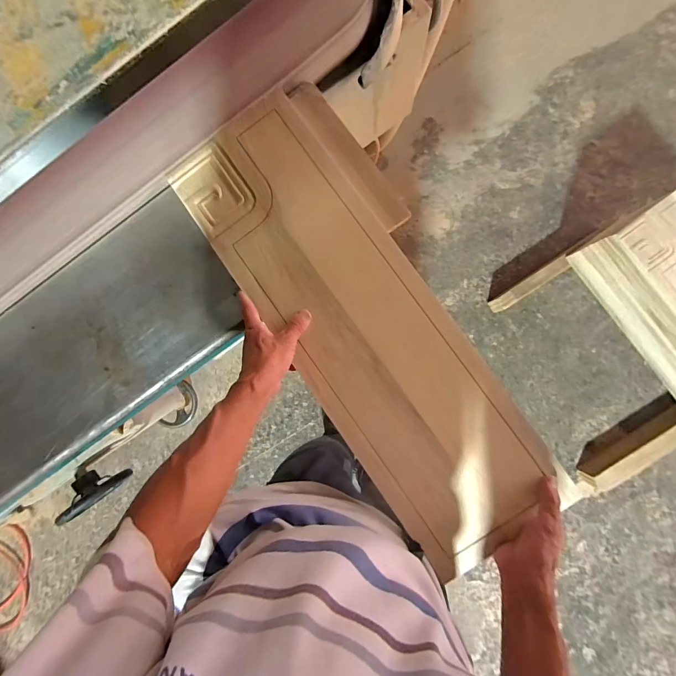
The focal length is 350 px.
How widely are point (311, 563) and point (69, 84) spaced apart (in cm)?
53.2

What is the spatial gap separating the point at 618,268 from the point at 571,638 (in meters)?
1.21

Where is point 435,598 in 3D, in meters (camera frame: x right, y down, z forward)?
(0.100, 0.267, 0.359)

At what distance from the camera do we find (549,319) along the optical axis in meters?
1.25

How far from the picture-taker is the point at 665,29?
1236 mm

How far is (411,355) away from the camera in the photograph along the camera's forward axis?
480 millimetres

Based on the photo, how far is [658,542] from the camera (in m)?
1.15

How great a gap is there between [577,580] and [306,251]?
4.743 feet

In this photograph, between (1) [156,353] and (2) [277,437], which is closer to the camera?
(1) [156,353]

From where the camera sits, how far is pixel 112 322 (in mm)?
548

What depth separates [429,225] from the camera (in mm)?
1320

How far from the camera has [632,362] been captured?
46.36 inches

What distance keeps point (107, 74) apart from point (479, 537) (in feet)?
2.30

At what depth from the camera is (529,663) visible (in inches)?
14.41

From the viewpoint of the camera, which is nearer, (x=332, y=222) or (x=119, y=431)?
(x=332, y=222)

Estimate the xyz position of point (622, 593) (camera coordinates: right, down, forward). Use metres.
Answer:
(0.942, 0.847, 1.158)

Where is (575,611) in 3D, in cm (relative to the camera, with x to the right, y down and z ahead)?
(79.5, 91.8, 117.3)

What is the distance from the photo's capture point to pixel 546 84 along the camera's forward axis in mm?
1292

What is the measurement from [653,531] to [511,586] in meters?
1.17

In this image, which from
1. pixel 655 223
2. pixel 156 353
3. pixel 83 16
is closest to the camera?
pixel 83 16

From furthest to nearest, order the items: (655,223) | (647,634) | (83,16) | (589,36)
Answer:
(589,36) → (647,634) → (655,223) → (83,16)

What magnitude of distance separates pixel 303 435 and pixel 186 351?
867 millimetres

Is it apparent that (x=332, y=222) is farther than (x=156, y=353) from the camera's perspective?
No
